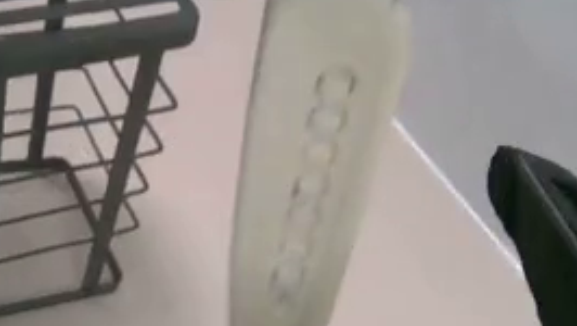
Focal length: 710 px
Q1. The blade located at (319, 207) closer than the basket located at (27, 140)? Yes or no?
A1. Yes.

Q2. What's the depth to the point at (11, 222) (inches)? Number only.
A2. 16.8

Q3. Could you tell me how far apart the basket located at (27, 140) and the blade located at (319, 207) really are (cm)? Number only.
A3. 39.8

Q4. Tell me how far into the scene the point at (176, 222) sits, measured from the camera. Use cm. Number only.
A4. 49.5

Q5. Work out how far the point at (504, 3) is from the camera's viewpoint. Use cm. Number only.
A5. 59.5

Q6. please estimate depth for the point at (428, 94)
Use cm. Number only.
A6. 66.0

